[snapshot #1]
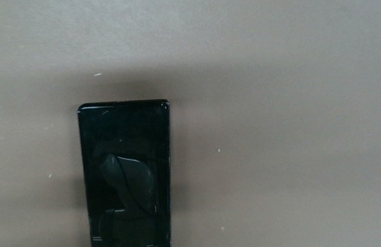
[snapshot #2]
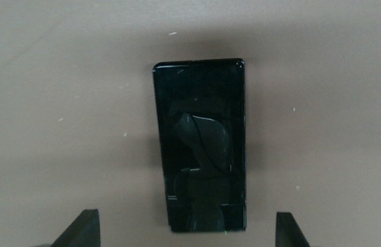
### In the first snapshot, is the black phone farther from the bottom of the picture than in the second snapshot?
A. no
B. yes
A

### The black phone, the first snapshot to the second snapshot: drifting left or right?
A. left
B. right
B

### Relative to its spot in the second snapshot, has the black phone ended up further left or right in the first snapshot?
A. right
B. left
B

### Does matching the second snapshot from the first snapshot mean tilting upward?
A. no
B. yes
A

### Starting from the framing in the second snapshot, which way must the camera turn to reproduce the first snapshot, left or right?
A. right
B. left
A

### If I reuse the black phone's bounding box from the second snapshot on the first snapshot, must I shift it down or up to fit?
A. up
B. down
B

